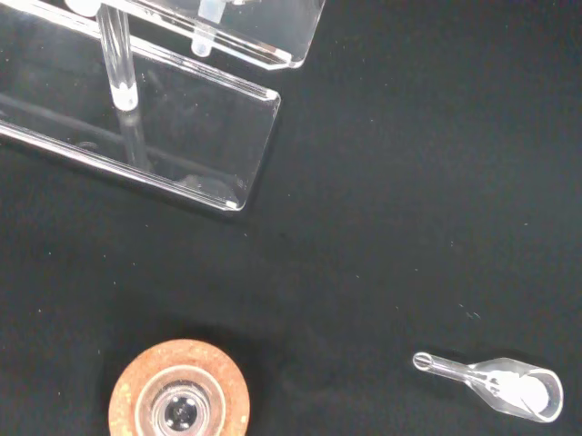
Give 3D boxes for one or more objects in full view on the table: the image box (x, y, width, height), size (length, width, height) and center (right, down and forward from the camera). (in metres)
- clear glass scoop: [413, 352, 151, 71]; [0.103, 0.033, 0.018]; [0.135, 0.110, 0.376] m

